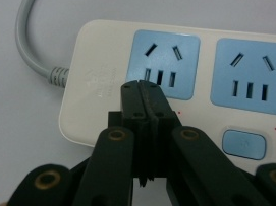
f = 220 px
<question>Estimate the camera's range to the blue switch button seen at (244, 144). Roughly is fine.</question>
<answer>10 centimeters</answer>
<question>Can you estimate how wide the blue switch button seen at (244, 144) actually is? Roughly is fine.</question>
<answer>1 centimeter</answer>
